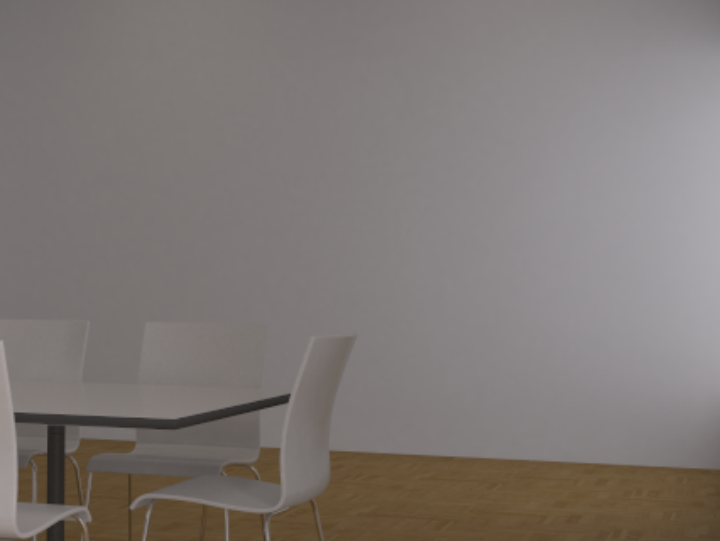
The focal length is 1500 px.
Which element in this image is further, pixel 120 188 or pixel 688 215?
pixel 120 188

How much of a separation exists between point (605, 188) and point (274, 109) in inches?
86.5

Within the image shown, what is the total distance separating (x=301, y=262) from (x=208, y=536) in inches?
150

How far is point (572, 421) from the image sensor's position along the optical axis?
950 cm

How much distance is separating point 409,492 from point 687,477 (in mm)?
1856

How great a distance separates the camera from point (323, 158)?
9.90m

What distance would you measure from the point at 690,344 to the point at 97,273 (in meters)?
3.92

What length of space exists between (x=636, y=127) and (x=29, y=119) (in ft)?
13.5

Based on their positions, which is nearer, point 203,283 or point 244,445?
point 244,445

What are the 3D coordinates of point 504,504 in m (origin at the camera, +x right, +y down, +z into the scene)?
(0.70, 1.15, 7.54)

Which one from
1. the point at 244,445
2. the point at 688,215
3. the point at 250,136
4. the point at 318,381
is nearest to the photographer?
the point at 318,381

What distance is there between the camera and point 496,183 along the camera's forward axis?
964cm

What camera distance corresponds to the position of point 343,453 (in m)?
9.68

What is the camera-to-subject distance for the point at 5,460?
3.49m

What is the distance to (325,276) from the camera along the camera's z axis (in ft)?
32.4

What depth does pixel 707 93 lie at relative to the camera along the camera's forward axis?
9343mm

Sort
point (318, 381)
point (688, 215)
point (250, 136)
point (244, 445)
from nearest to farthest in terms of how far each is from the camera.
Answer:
1. point (318, 381)
2. point (244, 445)
3. point (688, 215)
4. point (250, 136)

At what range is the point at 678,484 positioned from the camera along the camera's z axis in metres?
8.53

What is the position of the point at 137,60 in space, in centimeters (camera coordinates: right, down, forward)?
(-153, -145, 1022)

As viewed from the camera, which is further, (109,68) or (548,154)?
(109,68)

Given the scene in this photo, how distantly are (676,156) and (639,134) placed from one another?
0.26m

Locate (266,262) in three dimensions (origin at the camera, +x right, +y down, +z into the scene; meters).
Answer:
(-0.63, -0.05, 9.98)

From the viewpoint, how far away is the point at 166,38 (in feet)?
33.4
